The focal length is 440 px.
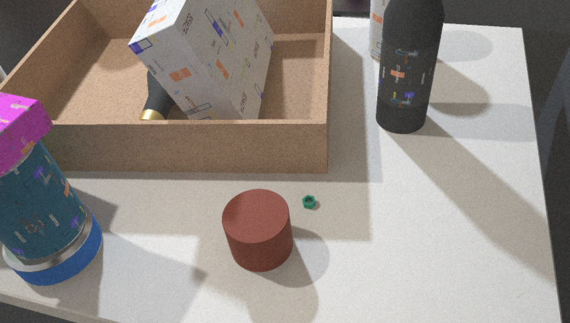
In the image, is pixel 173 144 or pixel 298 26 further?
pixel 298 26

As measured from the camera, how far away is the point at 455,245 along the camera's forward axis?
421 millimetres

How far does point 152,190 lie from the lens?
50.3 cm

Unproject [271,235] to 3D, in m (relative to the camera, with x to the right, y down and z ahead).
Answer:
(-0.011, 0.065, 0.387)

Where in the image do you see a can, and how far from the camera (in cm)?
(38, 206), 37.1 cm

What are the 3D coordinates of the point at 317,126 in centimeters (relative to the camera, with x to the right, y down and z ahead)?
(3.3, -3.5, 44.6)

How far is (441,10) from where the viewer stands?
432 millimetres

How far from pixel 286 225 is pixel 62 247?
8.17 inches

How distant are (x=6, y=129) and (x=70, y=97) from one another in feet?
1.10

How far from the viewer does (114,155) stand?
0.51 m

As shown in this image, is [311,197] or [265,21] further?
[265,21]

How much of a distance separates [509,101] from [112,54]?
0.58 meters

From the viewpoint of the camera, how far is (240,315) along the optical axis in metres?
0.39

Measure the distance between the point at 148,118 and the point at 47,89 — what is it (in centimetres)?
20.8

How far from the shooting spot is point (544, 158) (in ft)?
2.34

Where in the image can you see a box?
(208,55)

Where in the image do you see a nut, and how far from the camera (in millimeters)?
(308,198), 470 millimeters

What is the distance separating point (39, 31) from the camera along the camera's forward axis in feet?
7.11

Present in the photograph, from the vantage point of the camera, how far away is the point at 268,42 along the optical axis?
632 mm

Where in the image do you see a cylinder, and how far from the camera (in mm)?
(258, 229), 393 mm

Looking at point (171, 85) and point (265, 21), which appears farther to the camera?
point (265, 21)
